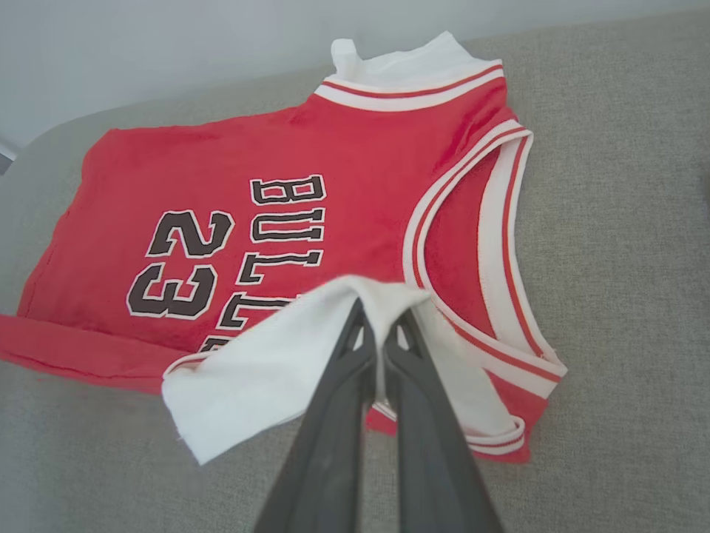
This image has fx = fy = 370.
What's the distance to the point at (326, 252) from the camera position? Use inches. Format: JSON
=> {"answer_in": 9.5}
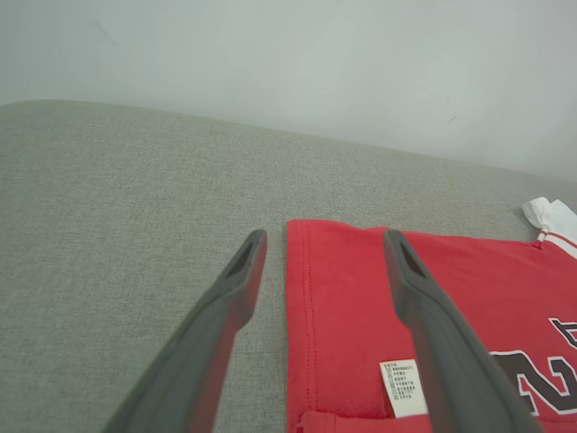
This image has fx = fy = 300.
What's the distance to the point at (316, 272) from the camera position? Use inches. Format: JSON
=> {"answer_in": 8.3}
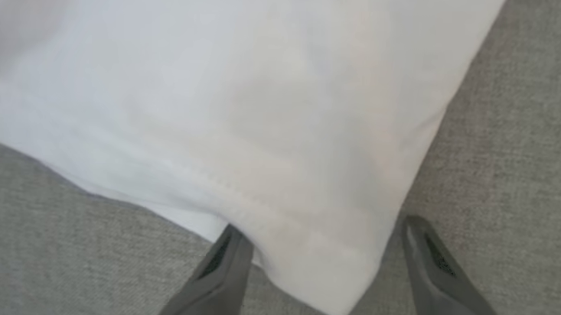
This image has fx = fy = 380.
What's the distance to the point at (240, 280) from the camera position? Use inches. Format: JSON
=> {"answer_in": 3.4}
